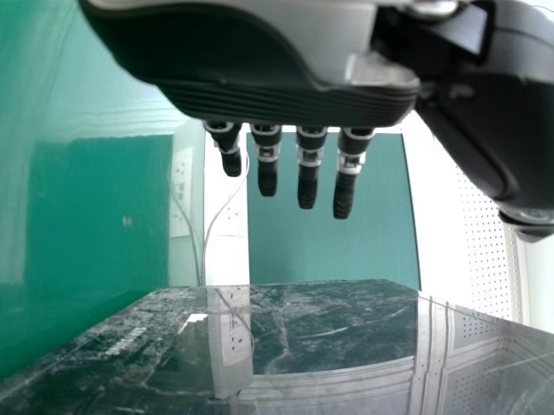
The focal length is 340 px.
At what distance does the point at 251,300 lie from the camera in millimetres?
326

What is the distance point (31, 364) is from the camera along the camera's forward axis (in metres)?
0.144
